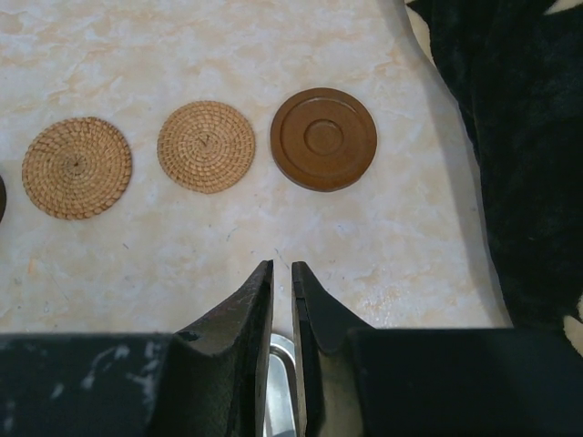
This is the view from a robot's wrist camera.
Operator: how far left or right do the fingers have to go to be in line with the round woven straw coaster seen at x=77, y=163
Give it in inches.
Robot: left by 8.2
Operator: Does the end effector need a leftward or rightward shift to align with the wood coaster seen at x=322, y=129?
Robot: right
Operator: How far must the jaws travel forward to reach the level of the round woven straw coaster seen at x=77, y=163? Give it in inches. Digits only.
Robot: 7.6
